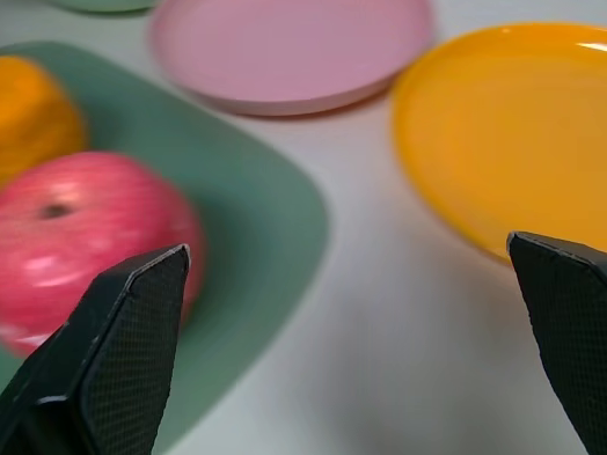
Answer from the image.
[request] How far off is the apple near column 79, row 248 from the spot at pixel column 416, row 307 (metres)? Number only.
[reply] 0.135
[request] nearer the camera? the spot at pixel column 14, row 154 or the apple near column 79, row 248
[reply] apple near column 79, row 248
[request] Can you measure the spot at pixel column 14, row 154 to the spot at pixel column 308, row 280 (metres)? Number only.
[reply] 0.150
[request] How do the spot at pixel column 258, row 225 and the spot at pixel column 416, row 307 compare, which is closer to the camera?
[reply] spot at pixel column 416, row 307
[request] dist the spot at pixel column 258, row 225 to the spot at pixel column 255, row 263 (metres)? Number only.
[reply] 0.023
[request] Which is the more distant of the spot at pixel column 145, row 71 and the spot at pixel column 255, row 263?
[reply] spot at pixel column 145, row 71
[request] I want to know how far the spot at pixel column 308, row 280 is from the camera. Measure in metres. Number only.
[reply] 0.210
